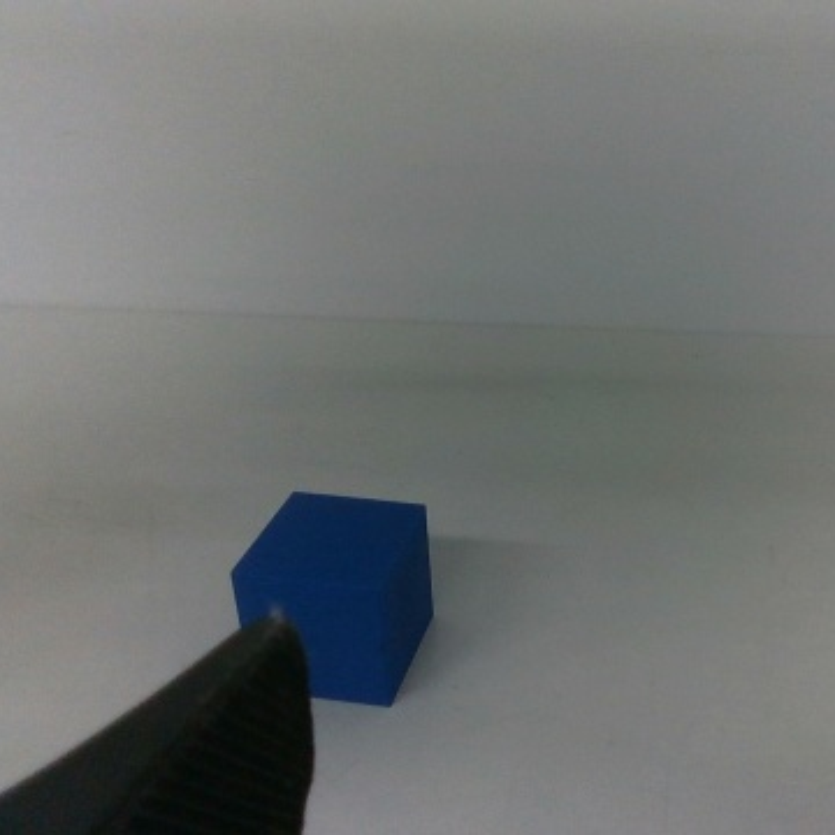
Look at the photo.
lateral move to align with the blue cube at pixel (335, 564) ... Left 8.5 cm
the blue cube at pixel (335, 564) forward offset from fingertips along the tool axis ... 20.6 cm
